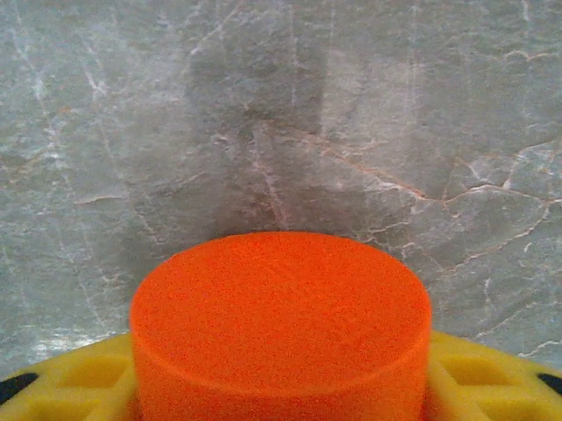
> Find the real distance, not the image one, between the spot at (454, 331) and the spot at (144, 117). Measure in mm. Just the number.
102
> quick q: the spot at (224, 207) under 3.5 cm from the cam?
no
